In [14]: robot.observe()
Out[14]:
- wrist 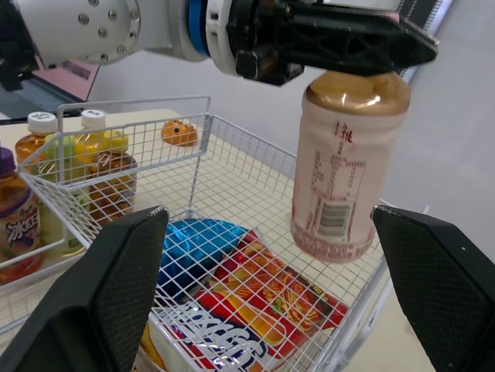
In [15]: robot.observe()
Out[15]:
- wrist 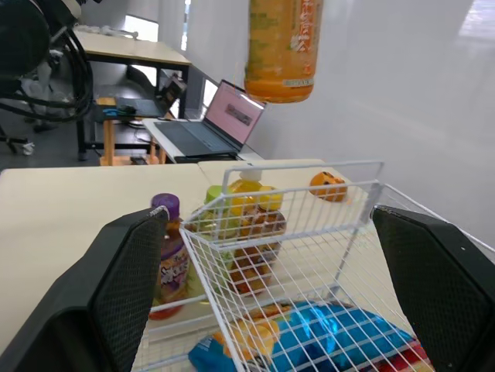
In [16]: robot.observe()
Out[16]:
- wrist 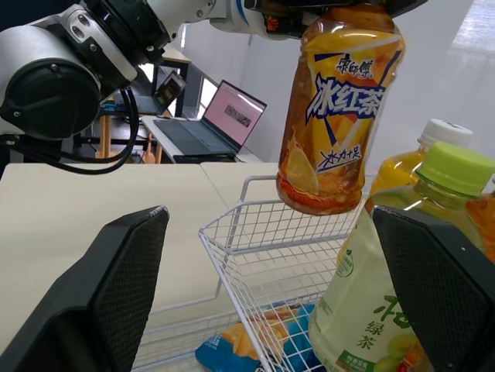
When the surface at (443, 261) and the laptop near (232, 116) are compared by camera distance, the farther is the laptop near (232, 116).
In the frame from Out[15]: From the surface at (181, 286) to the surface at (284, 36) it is 28 cm.
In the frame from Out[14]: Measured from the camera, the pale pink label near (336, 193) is 17 cm away.
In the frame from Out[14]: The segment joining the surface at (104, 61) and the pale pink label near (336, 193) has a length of 17 cm.
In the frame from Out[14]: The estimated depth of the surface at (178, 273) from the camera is 30 cm.
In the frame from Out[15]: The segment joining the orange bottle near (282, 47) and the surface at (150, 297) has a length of 18 cm.
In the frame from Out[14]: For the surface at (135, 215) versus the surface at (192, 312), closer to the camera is the surface at (135, 215).
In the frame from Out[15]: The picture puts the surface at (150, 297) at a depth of 8 cm.
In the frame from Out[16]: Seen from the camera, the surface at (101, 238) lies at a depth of 7 cm.
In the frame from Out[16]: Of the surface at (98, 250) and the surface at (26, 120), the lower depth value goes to the surface at (98, 250).
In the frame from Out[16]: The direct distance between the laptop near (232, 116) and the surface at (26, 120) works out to 106 cm.
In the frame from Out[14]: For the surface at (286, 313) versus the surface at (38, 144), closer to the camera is the surface at (286, 313).
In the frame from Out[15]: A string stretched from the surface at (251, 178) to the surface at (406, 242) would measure 33 cm.
